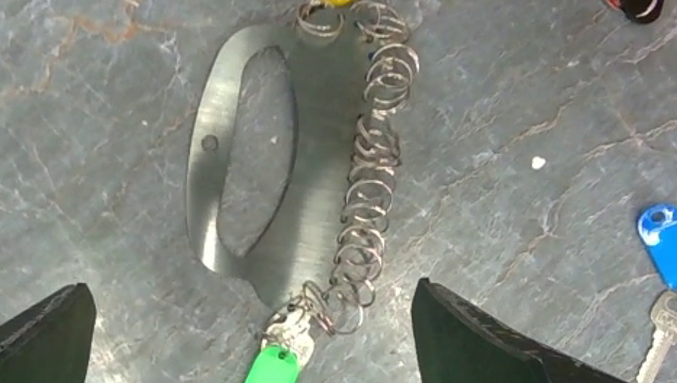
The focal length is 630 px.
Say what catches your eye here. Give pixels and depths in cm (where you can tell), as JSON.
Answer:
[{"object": "blue key", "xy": [673, 247], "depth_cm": 34.2}, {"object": "keyring", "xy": [315, 199]}]

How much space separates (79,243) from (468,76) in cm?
21.1

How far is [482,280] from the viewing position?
326mm

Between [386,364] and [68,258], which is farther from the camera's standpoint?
[386,364]

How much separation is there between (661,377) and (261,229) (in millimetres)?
224

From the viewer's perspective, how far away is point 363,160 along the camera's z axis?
0.309 m

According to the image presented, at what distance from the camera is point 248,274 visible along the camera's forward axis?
0.300 metres

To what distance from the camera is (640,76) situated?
35.1cm

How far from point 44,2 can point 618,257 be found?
315mm

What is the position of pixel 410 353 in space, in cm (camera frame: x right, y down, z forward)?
(3.5, 8.1, 31.6)

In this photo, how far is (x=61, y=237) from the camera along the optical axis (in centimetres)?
28.3

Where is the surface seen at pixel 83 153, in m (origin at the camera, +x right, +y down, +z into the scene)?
(-0.122, -0.018, 0.287)

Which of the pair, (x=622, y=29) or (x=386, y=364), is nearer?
(x=386, y=364)

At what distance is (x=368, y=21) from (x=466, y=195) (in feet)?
0.327

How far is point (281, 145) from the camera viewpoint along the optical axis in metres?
0.308

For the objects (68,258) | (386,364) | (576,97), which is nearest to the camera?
(68,258)

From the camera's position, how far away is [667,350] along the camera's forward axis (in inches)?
13.55

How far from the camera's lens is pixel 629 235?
1.131 ft
